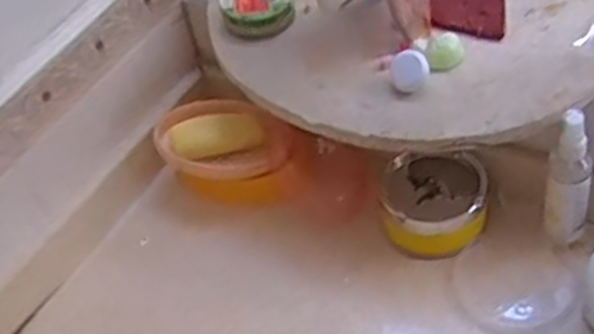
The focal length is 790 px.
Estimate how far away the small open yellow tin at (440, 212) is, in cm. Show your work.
Edge pixels: (379, 205), (487, 205)
True size: about 10.1 cm
Size in pixels = 487 - 379 = 108 px
Distance = focal length * true size / size in pixels = 790 * 10.1 / 108 = 73.9 cm
